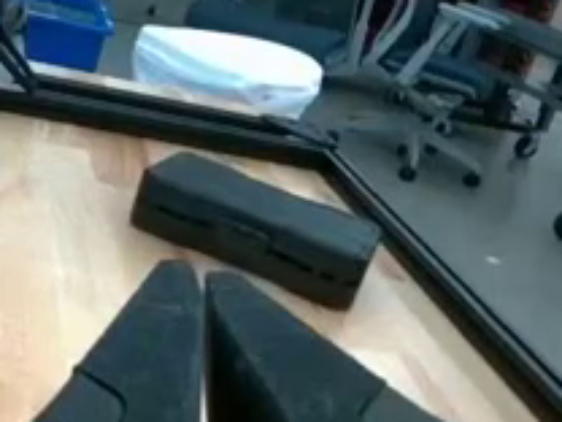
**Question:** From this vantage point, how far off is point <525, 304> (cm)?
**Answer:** Approximately 291.2 centimetres.

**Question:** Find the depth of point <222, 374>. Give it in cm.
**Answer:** The depth is 9.0 centimetres.

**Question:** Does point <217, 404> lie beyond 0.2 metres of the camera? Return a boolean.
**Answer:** False

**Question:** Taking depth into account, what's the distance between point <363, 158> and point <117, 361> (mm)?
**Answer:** Around 3761 millimetres, point to point.

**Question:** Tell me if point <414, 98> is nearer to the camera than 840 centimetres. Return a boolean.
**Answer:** True

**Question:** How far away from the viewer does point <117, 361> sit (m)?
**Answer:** Roughly 0.077 metres.

